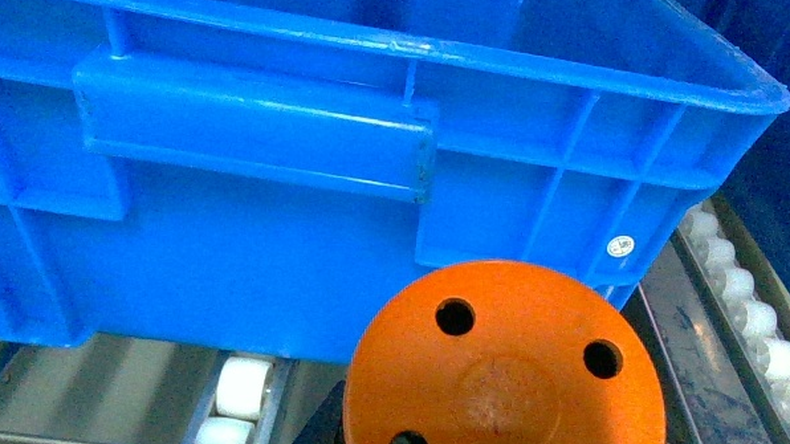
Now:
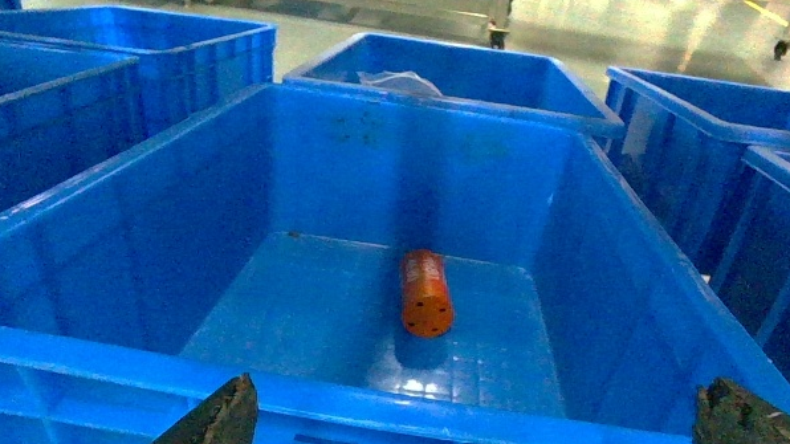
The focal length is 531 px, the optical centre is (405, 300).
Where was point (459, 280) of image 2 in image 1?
hidden
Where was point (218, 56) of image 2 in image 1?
out of view
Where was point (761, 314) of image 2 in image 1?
hidden
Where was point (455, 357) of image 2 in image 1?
hidden
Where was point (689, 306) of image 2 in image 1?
[661, 24]
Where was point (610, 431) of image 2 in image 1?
[568, 63]
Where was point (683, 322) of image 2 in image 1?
[652, 45]
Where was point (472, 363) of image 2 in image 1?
hidden
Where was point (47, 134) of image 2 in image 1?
out of view
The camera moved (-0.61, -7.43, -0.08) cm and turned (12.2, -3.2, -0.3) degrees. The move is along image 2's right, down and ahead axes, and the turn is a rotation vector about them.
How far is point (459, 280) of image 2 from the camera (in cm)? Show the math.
Match in image 1: hidden, so can't triangulate
Estimated depth ≈ 54.9 cm
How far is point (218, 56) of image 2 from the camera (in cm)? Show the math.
Match in image 1: out of view, so can't triangulate
Estimated depth ≈ 74.2 cm
